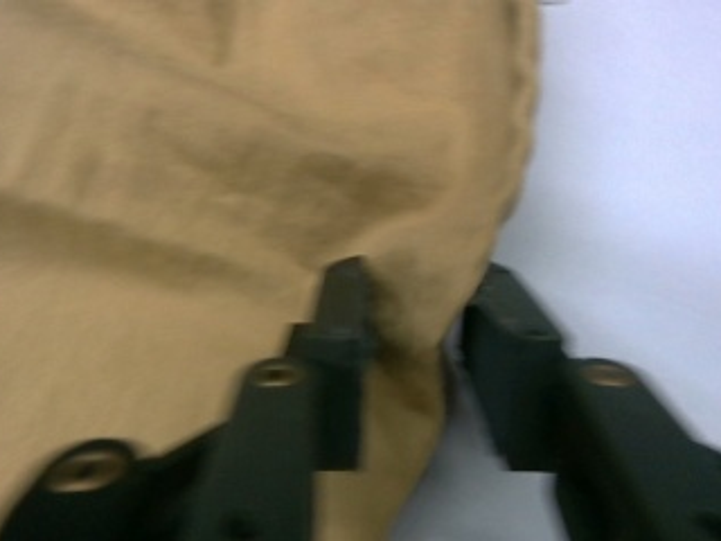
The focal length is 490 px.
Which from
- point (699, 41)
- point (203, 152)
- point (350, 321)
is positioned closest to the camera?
point (350, 321)

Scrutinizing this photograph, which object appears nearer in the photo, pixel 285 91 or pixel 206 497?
pixel 206 497

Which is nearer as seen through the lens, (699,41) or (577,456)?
(577,456)

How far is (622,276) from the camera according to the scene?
122mm

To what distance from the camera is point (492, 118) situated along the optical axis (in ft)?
0.380

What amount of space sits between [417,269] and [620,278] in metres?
0.061

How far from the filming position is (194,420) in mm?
95

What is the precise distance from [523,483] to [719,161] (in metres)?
0.104

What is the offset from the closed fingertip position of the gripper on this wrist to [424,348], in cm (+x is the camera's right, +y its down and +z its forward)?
(0.0, 0.8, -2.4)

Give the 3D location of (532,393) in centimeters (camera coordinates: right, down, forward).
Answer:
(2.4, 1.7, 6.9)

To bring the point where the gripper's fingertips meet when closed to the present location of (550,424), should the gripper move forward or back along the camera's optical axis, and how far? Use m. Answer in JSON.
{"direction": "back", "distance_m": 0.044}

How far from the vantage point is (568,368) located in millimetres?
67

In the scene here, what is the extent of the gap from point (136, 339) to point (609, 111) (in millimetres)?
140

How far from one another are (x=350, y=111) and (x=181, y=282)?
0.059 meters

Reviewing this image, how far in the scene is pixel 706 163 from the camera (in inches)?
5.23

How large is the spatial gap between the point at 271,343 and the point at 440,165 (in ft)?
0.174

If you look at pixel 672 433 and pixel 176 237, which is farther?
pixel 176 237

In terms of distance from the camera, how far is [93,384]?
0.326 ft

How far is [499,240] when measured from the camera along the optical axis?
0.126m

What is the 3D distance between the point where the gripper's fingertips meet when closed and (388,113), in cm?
4.7

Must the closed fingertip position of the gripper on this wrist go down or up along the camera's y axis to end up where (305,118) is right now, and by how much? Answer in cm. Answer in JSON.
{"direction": "up", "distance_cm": 4.5}

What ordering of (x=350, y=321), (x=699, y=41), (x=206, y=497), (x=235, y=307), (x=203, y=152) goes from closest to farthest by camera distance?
(x=206, y=497) < (x=350, y=321) < (x=235, y=307) < (x=203, y=152) < (x=699, y=41)

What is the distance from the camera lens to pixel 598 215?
129 mm

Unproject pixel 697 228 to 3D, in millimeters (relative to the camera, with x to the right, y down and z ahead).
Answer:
(88, -11, 125)

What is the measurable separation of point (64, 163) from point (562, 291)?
134 millimetres

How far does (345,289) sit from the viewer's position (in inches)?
3.45

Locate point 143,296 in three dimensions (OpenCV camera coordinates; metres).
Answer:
(-0.048, 0.006, 0.109)
